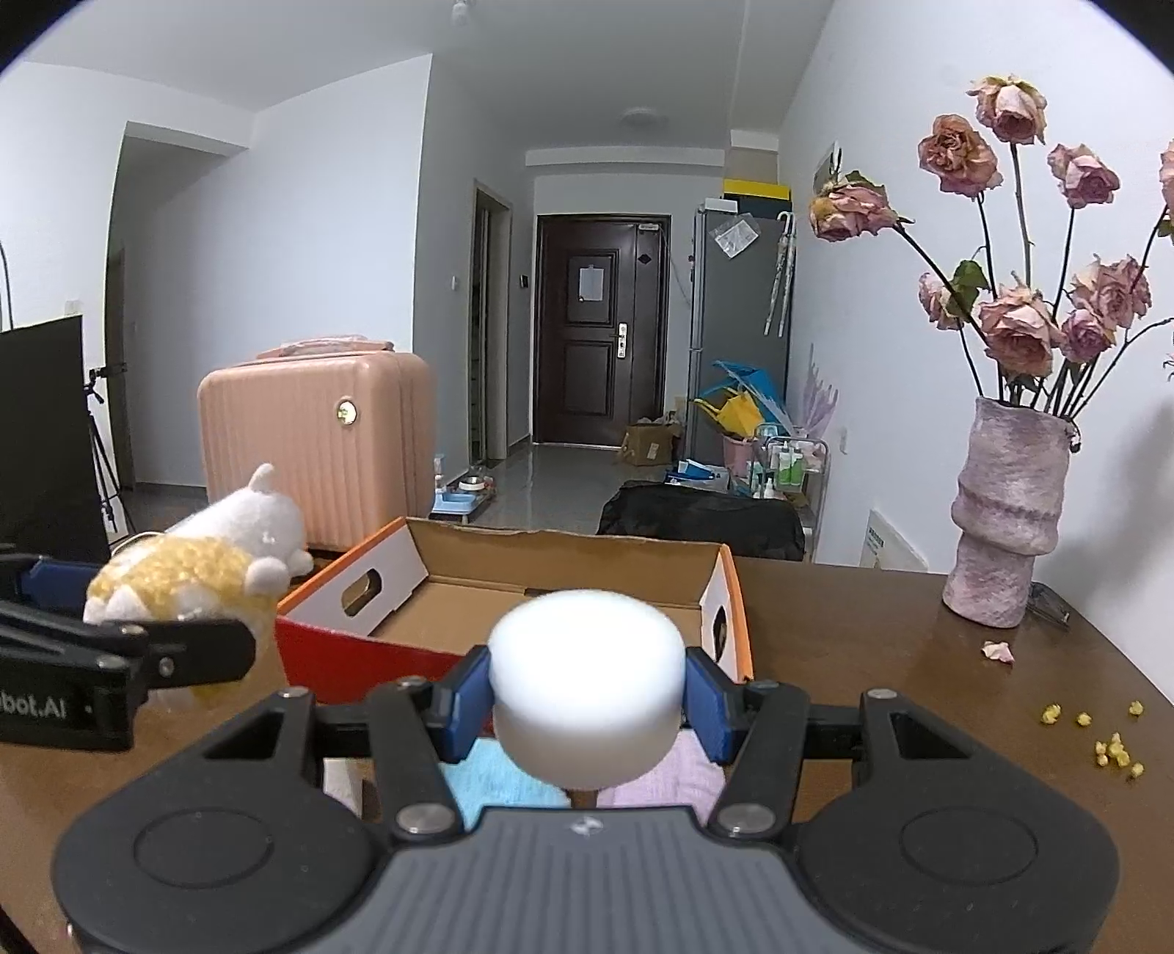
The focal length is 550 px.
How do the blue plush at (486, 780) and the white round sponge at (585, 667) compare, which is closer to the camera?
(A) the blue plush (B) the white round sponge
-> (B)
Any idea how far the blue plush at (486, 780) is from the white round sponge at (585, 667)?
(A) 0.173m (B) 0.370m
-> (A)
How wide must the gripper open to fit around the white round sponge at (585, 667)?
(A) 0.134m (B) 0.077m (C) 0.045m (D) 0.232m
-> (C)
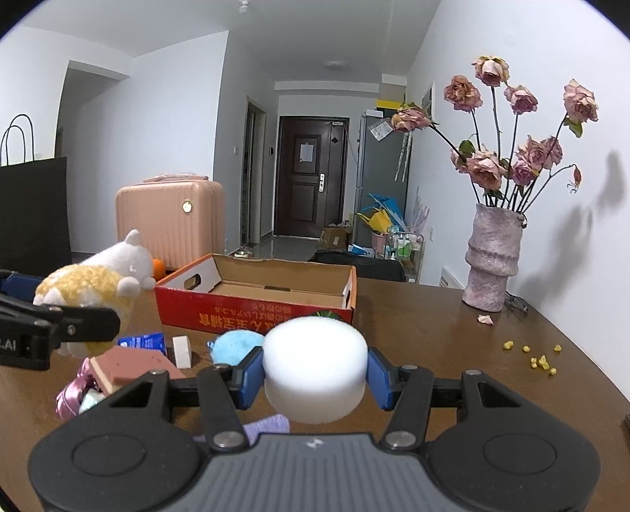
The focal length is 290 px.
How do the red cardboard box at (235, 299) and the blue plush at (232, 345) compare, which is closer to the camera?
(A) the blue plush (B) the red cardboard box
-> (A)
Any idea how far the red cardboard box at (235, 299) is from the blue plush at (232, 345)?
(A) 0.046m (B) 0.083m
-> (B)
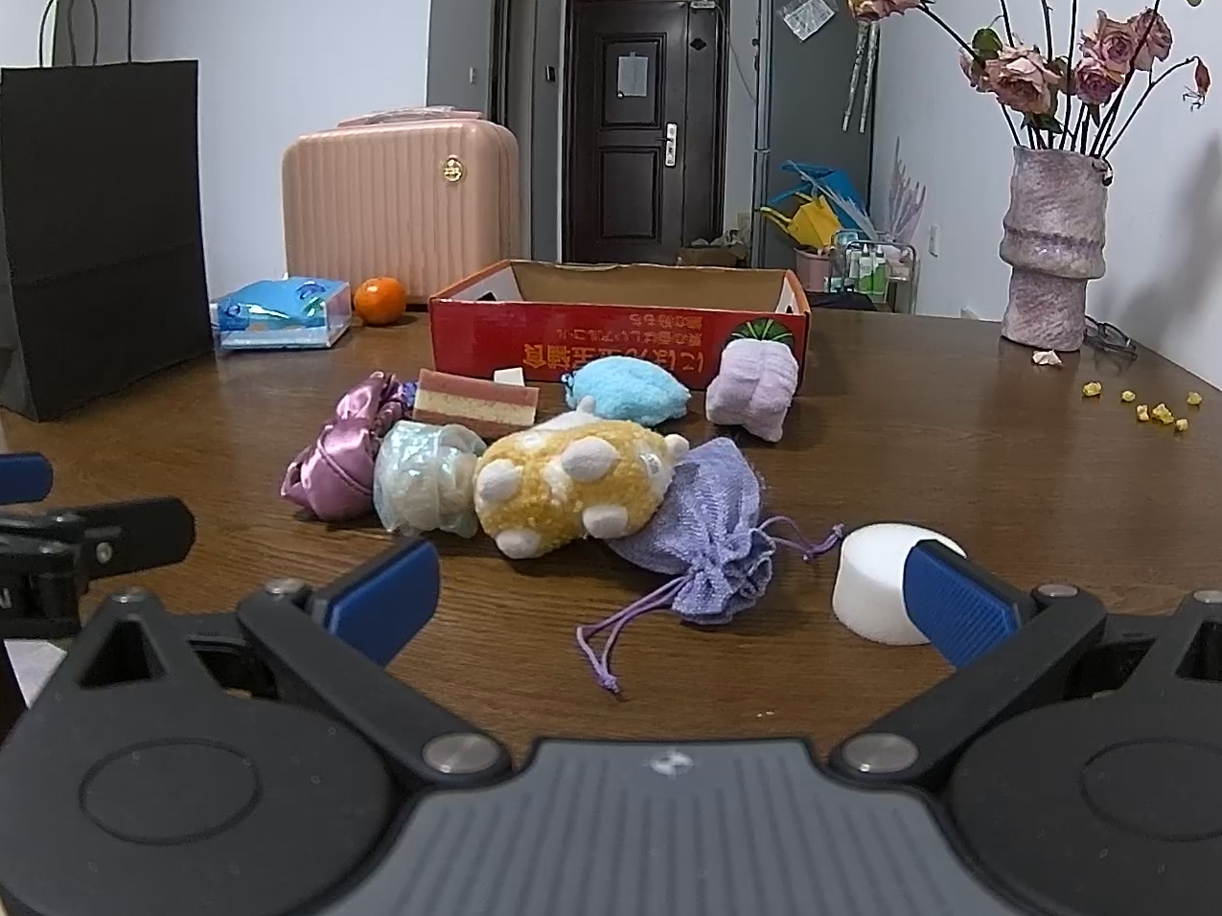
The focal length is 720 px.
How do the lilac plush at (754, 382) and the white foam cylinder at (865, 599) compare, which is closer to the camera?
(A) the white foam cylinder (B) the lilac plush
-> (A)
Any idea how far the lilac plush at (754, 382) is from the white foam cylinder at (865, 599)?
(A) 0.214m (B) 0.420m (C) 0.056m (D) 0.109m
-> (A)
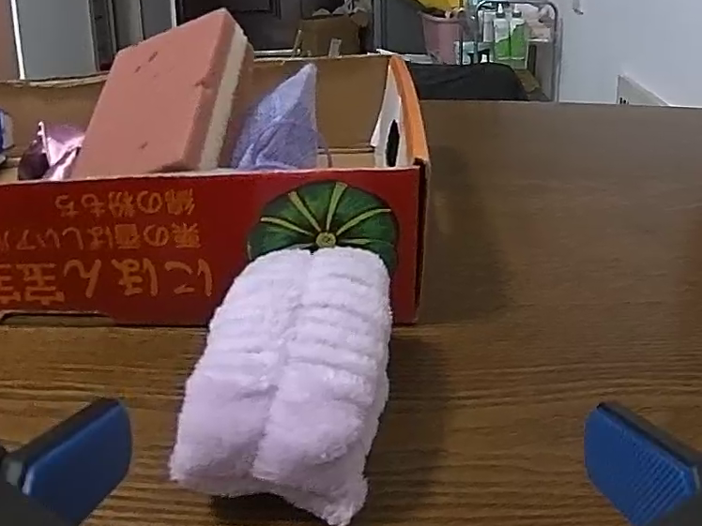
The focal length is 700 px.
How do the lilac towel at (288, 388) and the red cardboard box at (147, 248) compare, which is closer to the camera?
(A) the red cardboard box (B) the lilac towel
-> (B)
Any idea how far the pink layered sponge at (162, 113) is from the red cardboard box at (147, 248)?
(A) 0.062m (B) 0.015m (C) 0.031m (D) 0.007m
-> (A)
